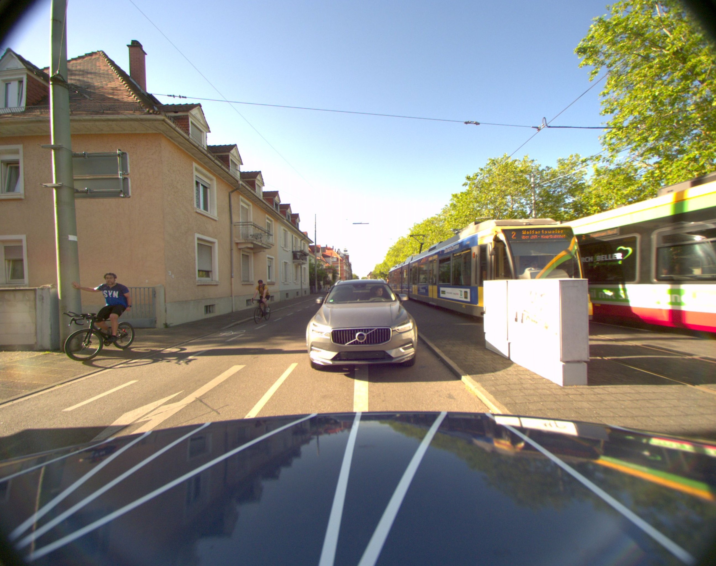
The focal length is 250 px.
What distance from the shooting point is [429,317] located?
10.8 meters

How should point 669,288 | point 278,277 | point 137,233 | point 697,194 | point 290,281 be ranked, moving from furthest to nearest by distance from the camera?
1. point 290,281
2. point 278,277
3. point 137,233
4. point 669,288
5. point 697,194

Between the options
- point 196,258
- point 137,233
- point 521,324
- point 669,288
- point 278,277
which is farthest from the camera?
point 278,277

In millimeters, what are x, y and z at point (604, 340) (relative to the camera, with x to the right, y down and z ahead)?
(6068, 1351, 6218)

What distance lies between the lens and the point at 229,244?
45.5 feet

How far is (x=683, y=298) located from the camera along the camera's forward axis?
538 cm

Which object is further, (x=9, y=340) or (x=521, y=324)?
(x=9, y=340)

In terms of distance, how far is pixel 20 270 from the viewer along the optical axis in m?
9.74

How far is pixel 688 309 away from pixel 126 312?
12828 millimetres

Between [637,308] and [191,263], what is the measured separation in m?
14.9

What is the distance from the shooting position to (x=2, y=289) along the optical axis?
9.19 meters

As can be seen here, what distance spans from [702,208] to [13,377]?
1389cm

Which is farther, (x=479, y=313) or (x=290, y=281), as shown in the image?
(x=290, y=281)

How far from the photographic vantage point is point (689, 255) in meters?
5.25

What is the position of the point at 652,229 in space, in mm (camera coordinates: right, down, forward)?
(6981, -1345, 6000)

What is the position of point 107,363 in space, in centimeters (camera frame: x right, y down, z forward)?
(-579, 177, 577)

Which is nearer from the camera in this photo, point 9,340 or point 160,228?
point 9,340

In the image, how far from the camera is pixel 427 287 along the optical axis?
545 inches

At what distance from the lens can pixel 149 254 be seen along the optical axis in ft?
30.3

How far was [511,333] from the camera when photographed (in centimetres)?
425

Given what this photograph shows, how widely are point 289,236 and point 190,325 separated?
16.1m

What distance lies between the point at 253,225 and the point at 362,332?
13.1 m

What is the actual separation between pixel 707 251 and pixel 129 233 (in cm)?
1597
